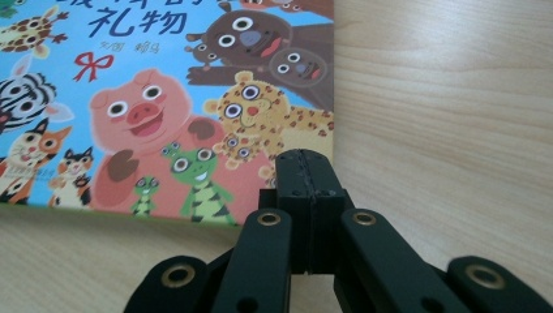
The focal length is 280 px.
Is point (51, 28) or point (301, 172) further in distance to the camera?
point (51, 28)

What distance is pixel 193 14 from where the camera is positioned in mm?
173

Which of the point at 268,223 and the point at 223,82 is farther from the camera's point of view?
the point at 223,82

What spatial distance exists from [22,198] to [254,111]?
0.350ft

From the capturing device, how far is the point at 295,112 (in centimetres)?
13.5

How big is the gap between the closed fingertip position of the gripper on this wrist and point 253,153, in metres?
0.020

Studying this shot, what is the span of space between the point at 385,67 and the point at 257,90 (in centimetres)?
8.4

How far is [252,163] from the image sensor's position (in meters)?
0.110

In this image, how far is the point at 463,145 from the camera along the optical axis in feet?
0.471

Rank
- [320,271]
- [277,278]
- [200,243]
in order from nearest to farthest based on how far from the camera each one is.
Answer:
[277,278]
[320,271]
[200,243]

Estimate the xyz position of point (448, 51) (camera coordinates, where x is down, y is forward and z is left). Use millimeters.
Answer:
(-65, 175, -107)

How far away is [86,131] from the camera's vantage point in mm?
134

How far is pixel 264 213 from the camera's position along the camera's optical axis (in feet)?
0.239

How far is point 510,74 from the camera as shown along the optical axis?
163 millimetres

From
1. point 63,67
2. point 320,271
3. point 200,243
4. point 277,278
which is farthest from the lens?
point 63,67

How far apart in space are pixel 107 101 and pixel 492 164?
0.636ft

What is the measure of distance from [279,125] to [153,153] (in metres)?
0.059

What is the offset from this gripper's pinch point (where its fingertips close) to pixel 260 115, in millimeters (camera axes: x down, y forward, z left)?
(-26, 22, 16)

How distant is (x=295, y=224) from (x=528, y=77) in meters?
0.176

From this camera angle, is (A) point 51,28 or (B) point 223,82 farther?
(A) point 51,28

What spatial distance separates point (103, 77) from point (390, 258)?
0.530ft

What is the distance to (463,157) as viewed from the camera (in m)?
0.141

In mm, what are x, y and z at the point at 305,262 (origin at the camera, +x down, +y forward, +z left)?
(30, 79, -8)

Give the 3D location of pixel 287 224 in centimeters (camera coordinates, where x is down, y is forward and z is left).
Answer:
(1.6, 6.8, -0.3)

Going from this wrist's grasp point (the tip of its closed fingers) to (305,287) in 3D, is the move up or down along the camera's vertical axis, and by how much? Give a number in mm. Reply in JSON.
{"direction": "down", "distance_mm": 48}

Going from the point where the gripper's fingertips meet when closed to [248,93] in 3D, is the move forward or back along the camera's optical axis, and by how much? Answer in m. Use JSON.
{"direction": "forward", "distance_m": 0.029}

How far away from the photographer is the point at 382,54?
0.177m
